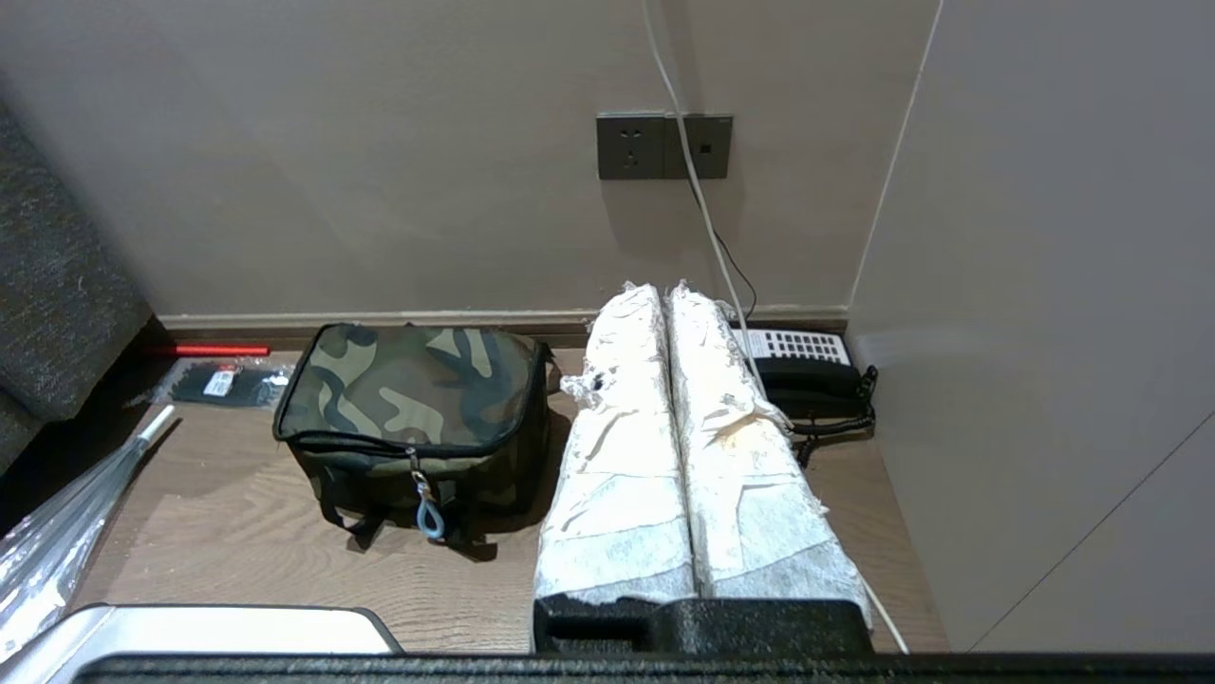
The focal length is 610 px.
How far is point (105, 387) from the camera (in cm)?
101.3
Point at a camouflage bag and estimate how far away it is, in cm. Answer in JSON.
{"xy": [414, 389], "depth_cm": 77.7}
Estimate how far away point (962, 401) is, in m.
0.667
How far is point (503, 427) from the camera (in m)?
0.742
